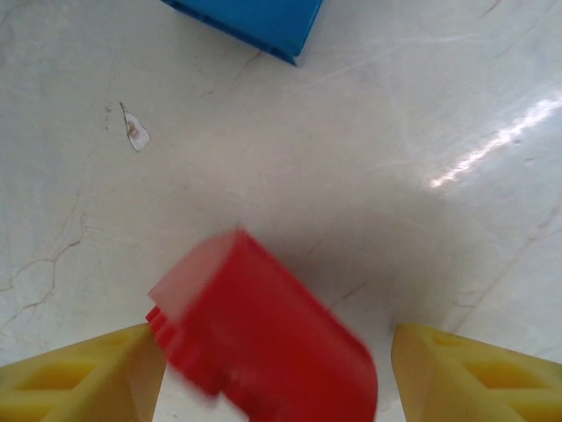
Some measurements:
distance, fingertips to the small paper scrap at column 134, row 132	2.6 inches
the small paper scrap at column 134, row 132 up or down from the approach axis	up
